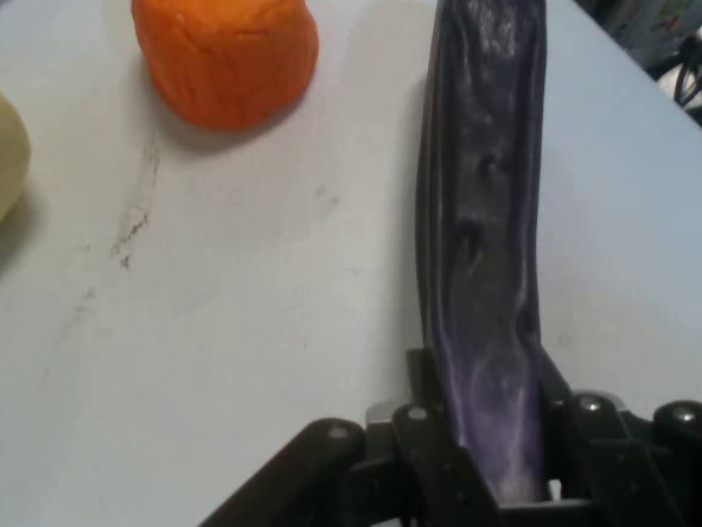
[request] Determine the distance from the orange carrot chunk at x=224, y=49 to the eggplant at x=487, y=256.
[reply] 4.6 inches
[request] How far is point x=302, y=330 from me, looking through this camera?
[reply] Roughly 9.6 inches.
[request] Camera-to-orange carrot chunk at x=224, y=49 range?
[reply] Its depth is about 9.2 inches.
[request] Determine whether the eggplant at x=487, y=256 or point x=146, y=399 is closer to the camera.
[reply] The eggplant at x=487, y=256 is closest.
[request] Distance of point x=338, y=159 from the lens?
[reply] 10.4 inches, roughly.
